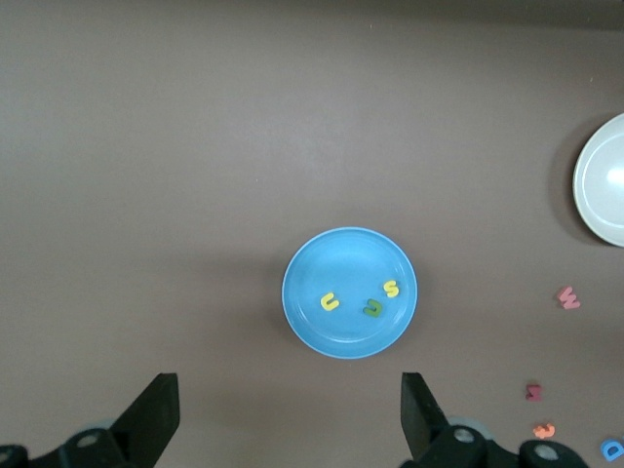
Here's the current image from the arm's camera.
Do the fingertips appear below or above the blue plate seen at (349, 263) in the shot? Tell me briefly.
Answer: The fingertips appear below the blue plate seen at (349, 263) in the shot.
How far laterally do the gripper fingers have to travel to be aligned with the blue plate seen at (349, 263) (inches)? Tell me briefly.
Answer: Maybe 2.4 in right.
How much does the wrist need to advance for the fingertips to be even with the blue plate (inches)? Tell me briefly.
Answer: 15.8 in or so.
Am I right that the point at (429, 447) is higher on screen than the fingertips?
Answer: No.
